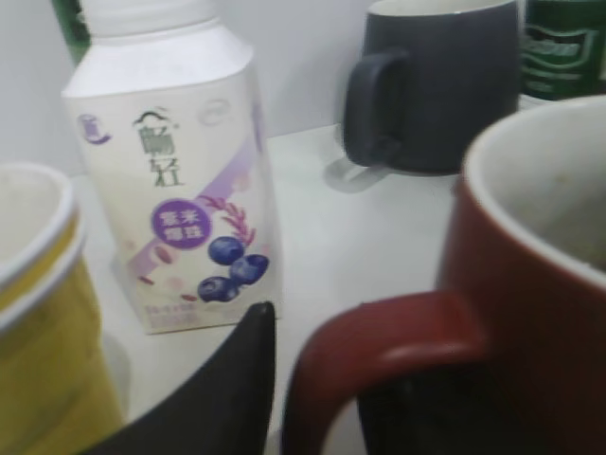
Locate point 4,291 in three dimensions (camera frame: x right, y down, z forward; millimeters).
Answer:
(-49, 13, 78)

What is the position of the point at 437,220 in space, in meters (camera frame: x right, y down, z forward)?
(0.063, 0.004, 0.216)

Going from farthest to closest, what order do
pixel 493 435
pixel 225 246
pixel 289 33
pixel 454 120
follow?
pixel 289 33, pixel 454 120, pixel 225 246, pixel 493 435

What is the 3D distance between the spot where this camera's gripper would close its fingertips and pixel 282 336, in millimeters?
49

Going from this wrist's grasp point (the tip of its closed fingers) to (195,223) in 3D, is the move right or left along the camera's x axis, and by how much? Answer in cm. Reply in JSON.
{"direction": "left", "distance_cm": 3.7}

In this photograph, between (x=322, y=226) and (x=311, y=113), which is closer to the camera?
(x=322, y=226)

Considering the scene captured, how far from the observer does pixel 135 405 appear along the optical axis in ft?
0.491

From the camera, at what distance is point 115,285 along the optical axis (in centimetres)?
20.3

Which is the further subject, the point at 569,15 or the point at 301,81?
the point at 301,81

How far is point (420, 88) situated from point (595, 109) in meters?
0.129

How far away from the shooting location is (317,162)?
0.284 meters

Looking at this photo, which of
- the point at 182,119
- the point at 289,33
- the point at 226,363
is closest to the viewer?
the point at 226,363

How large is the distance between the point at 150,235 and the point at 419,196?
13.9cm

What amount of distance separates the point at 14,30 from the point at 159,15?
0.612ft

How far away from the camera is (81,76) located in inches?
5.18

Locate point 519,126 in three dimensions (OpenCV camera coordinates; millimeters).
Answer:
(50, -20, 108)

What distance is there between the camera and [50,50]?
0.884ft

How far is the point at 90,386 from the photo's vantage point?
0.104 metres

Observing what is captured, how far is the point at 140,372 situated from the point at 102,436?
1.95 inches

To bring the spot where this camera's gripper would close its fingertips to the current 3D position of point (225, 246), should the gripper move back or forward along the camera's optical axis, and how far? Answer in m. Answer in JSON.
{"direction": "forward", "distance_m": 0.033}

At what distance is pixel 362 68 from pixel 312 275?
0.325ft

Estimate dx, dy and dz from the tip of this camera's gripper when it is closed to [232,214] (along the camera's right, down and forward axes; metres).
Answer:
(-0.025, -0.034, 0.028)

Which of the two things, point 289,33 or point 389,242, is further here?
point 289,33

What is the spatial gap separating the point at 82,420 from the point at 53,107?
0.237m

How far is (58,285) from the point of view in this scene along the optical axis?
89mm

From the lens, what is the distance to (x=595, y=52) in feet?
0.784

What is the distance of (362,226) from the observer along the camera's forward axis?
0.719 feet
